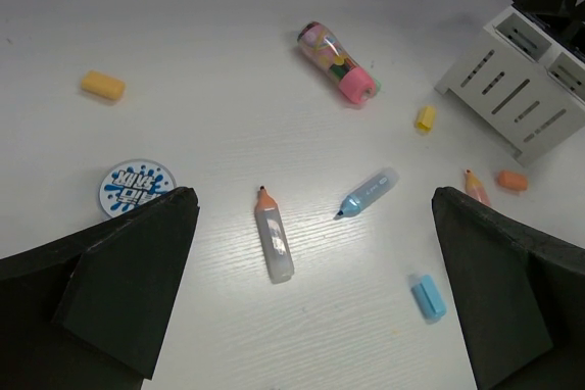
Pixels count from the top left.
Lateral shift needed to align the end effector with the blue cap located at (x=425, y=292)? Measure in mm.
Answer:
right: 110 mm
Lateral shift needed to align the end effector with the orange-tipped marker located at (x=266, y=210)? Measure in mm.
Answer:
left: 60 mm
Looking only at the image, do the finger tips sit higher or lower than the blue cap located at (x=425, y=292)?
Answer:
higher
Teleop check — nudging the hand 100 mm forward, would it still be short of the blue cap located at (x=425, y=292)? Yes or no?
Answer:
no
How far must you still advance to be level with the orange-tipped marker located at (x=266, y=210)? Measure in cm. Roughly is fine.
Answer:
14 cm
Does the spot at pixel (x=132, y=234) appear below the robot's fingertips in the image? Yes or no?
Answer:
yes
